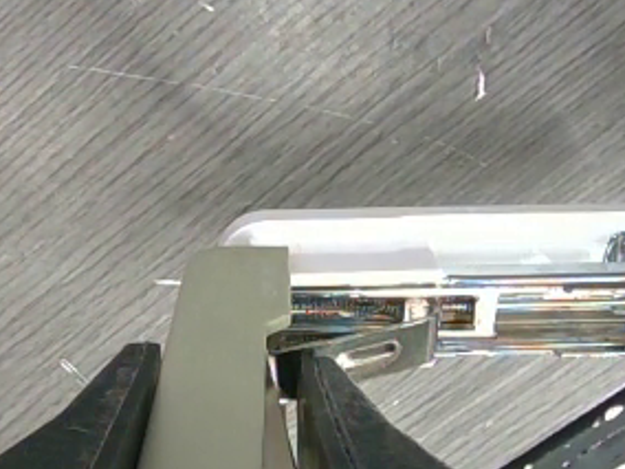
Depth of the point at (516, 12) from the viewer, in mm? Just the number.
217
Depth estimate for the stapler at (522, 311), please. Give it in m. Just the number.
0.176
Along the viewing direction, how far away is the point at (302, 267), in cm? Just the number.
16.8
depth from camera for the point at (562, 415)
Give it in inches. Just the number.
11.0
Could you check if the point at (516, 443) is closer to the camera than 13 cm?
No.
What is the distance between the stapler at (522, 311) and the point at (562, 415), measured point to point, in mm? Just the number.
117
